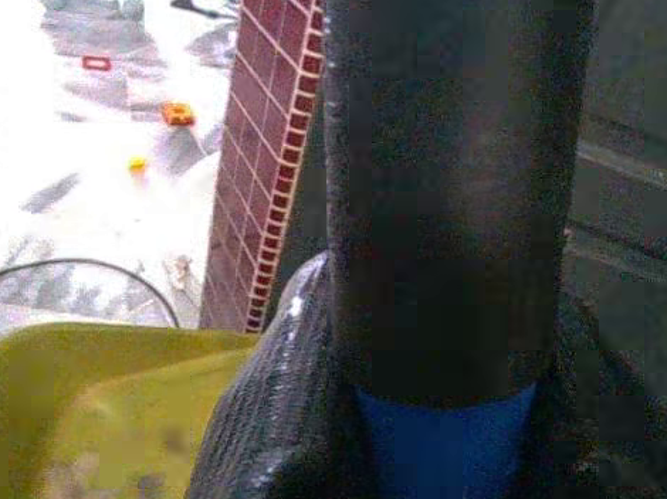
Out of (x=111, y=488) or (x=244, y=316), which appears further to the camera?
(x=244, y=316)

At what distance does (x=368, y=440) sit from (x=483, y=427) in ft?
0.042

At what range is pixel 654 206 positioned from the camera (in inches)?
20.76

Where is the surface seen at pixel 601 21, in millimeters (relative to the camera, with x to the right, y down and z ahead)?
(216, -184, 446)

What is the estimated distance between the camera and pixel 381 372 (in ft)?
0.198

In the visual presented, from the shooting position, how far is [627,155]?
505 millimetres

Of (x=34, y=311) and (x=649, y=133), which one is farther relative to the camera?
(x=34, y=311)

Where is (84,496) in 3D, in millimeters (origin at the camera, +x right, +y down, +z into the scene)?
(-192, 191, 465)

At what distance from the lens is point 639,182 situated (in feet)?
1.699

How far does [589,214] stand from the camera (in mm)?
551

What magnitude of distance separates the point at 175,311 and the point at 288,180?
0.557 metres

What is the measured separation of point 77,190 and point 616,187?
1054mm

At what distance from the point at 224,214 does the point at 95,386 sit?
0.966ft

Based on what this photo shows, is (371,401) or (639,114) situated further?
(639,114)

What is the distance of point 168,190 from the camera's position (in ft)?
4.190

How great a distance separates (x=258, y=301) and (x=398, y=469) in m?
0.638

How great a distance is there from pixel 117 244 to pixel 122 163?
26.8 centimetres

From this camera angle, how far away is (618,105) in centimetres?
48.1

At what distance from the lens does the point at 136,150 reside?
4.472 feet

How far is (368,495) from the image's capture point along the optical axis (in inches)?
2.57

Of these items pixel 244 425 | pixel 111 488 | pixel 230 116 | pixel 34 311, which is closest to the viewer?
pixel 244 425

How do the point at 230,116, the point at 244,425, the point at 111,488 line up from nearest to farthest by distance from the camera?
the point at 244,425
the point at 111,488
the point at 230,116

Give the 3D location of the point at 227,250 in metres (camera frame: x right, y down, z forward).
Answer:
(-0.136, 0.000, 0.754)
